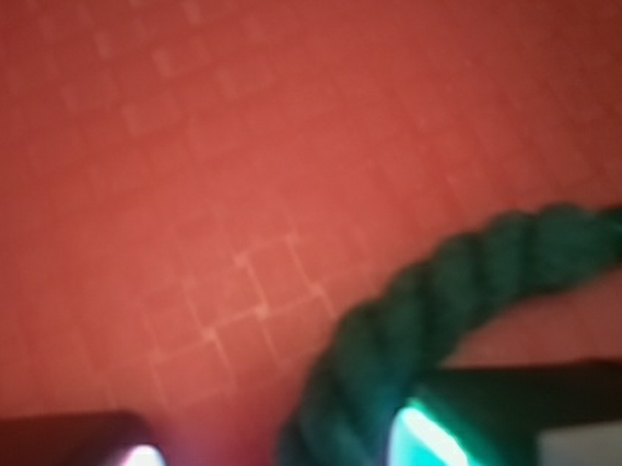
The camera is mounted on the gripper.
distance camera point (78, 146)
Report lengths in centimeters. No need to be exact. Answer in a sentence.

Seen from the camera, point (78, 146) lies at a depth of 9 cm.

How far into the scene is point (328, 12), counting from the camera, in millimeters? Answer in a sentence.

The distance between the lens and point (328, 12) is 97 mm.

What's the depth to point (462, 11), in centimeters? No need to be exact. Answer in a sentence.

Looking through the camera, point (462, 11) is about 10 cm away.

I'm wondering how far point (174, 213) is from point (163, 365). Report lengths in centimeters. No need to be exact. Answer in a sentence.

The estimated distance from point (174, 213) to point (163, 365) is 3 cm.

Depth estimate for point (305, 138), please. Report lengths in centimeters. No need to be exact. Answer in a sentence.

Relative to the camera, point (305, 138) sits at a depth of 9 cm.

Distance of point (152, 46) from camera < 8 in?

yes

